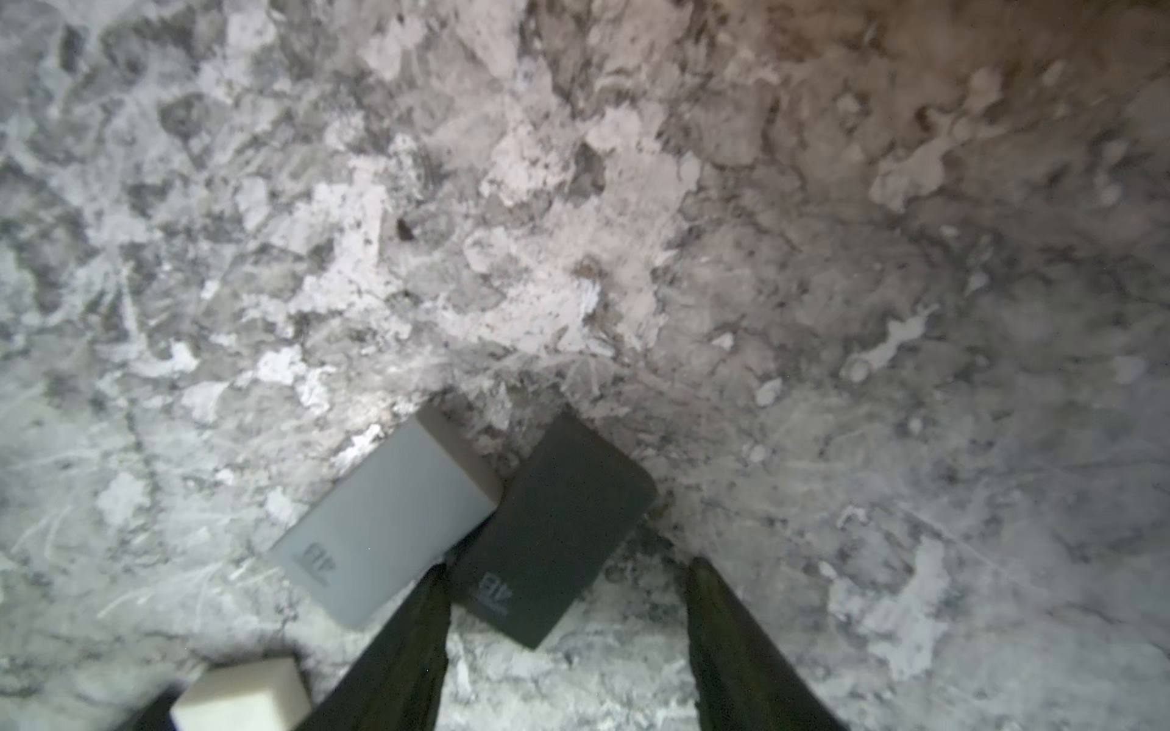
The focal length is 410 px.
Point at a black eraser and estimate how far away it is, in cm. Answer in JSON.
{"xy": [579, 496], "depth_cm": 8.4}
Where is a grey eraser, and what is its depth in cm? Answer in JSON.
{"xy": [420, 493], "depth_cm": 8.5}
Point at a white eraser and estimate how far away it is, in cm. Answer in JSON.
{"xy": [253, 696], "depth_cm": 9.4}
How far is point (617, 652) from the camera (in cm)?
10.2
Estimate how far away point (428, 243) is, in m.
0.085
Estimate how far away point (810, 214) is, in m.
0.083
